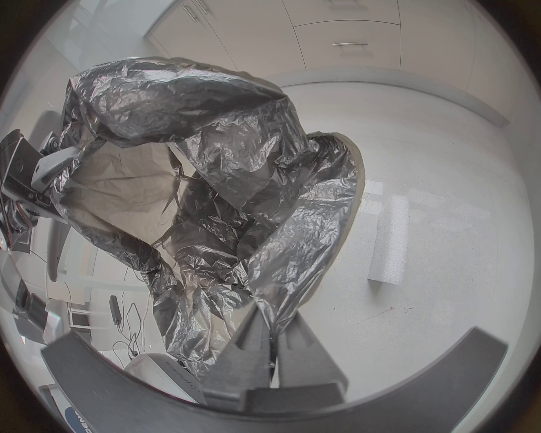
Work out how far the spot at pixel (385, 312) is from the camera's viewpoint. 9.1 in
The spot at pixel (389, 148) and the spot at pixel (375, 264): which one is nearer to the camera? the spot at pixel (375, 264)
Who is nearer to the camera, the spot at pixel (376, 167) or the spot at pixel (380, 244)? the spot at pixel (380, 244)
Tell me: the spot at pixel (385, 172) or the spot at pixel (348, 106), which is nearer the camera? the spot at pixel (385, 172)
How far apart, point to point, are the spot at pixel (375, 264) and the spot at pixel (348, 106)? 23.7 in
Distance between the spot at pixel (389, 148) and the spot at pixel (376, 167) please 3.9 in
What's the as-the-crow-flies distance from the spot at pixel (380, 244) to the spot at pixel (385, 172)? 9.2 in
